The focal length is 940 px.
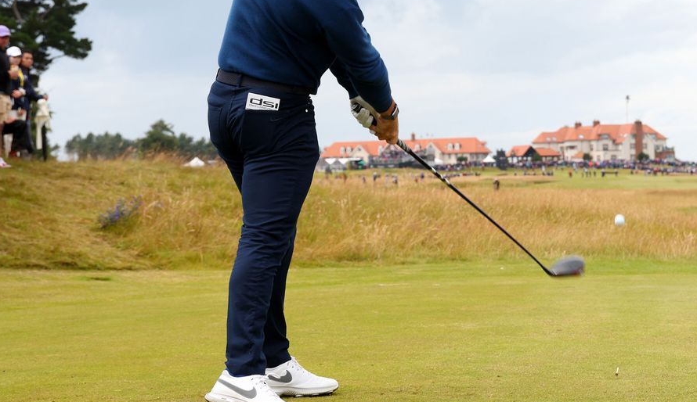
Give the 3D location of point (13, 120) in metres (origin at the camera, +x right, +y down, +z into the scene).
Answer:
(-6.23, -1.50, 17.86)

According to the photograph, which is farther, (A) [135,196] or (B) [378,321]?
(A) [135,196]

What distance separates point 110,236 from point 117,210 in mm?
644

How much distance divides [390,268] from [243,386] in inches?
406

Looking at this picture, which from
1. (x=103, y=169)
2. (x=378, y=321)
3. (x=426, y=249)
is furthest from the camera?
(x=103, y=169)

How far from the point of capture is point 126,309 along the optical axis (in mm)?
7829

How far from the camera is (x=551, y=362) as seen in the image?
4139 millimetres

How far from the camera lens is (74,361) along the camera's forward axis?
4.81m

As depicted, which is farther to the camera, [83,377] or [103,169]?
[103,169]

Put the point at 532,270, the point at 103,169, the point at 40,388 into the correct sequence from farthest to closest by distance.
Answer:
the point at 103,169
the point at 532,270
the point at 40,388

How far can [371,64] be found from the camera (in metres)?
3.46

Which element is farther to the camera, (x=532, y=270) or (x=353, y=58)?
(x=532, y=270)

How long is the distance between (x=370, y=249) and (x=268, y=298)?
38.9ft

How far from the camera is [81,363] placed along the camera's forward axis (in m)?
4.73

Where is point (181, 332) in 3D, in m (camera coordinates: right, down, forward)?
(-1.03, 0.81, 5.89)

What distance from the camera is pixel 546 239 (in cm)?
1615

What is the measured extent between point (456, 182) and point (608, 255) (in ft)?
153

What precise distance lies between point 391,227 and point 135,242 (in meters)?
4.36

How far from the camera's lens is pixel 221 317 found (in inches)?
270

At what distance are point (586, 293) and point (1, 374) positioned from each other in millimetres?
4548

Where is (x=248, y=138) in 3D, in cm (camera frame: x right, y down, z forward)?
(-37, -23, 351)

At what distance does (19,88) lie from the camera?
56.8 ft

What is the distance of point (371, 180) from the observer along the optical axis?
27.2 metres
